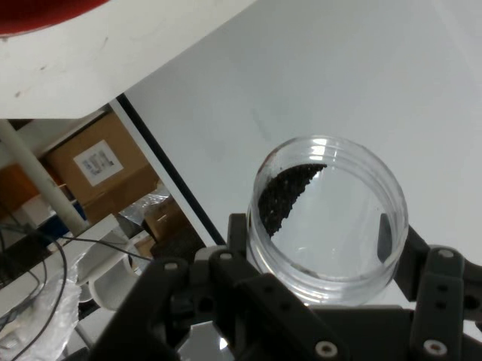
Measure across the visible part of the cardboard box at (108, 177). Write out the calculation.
Real span ≈ 23.8 cm
Endpoints: (78, 133), (127, 205)
Span in pixels = √((127 − 78)² + (205 − 133)²) = 87 px
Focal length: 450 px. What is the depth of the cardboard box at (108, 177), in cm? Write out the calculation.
Distance = focal length × real span / span in pixels = 450 × 23.8 / 87 = 123.1 cm
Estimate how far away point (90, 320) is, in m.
3.610
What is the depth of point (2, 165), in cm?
110.2
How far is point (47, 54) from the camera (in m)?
0.409
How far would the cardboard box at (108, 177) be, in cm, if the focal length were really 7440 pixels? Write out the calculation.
Distance = focal length × real span / span in pixels = 7440 × 23.8 / 87 = 2035.3 cm
